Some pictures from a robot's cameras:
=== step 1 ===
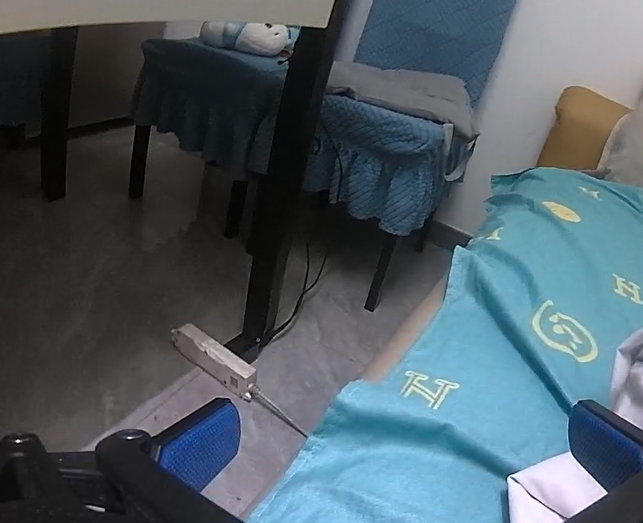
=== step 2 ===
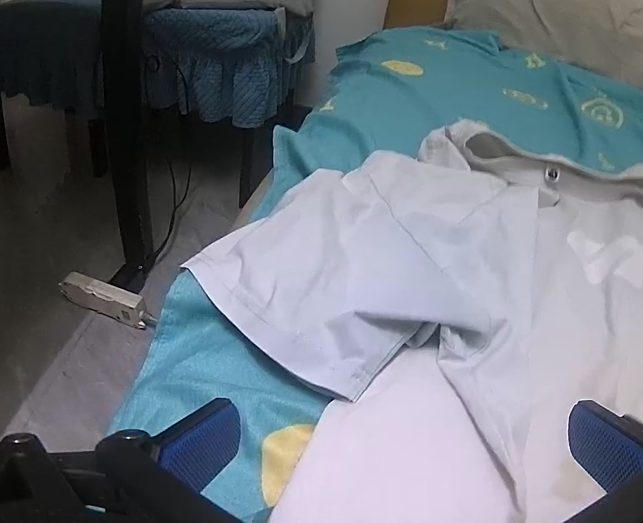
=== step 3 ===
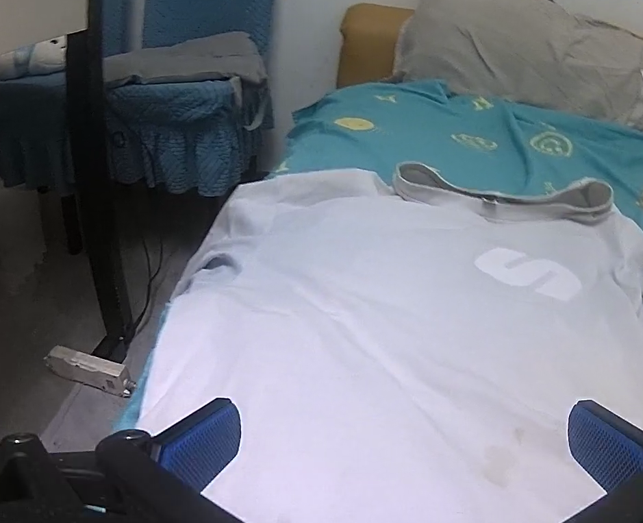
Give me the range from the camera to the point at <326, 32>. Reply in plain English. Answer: The point at <326, 32> lies at roughly 131.4 cm from the camera.
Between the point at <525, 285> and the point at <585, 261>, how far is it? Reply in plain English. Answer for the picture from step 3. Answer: Straight-line distance, the point at <585, 261> to the point at <525, 285>: 9.0 cm.
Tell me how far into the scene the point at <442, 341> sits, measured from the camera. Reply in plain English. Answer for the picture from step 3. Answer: The distance between the lens and the point at <442, 341> is 37.0 cm.
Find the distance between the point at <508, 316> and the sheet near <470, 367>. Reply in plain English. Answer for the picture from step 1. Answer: From the point at <508, 316> to the sheet near <470, 367> it is 8.6 cm.
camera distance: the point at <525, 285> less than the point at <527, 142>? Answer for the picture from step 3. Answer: yes
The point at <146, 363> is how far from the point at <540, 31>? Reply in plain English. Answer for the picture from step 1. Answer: distance from the point at <540, 31> to the point at <146, 363> is roughly 124.0 cm
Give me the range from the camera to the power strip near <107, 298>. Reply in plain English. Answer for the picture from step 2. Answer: Seen from the camera, the power strip near <107, 298> lies at a depth of 85.8 cm.
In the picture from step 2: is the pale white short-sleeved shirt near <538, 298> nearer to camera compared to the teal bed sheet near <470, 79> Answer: yes
